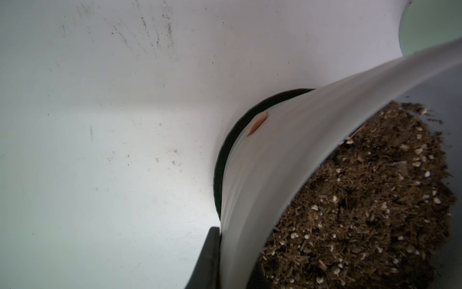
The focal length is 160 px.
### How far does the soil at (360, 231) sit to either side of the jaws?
right by 10.9cm

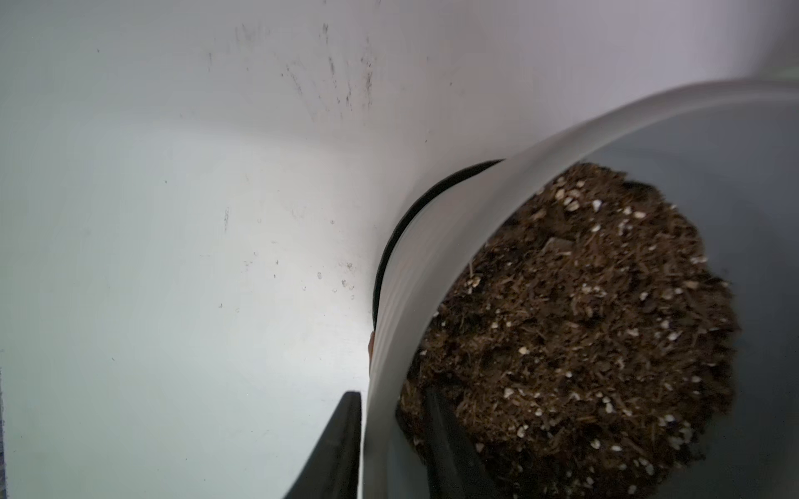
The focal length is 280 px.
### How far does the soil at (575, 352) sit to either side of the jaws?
right by 9.7cm

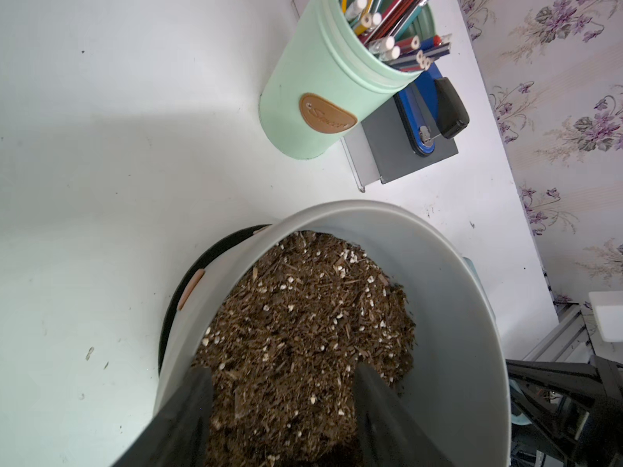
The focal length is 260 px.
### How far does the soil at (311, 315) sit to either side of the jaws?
right by 1.9cm

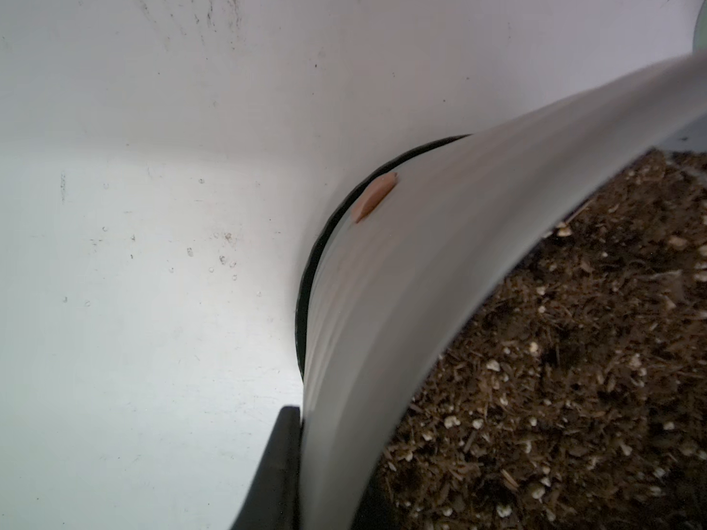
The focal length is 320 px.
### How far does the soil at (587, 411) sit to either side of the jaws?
right by 10.4cm

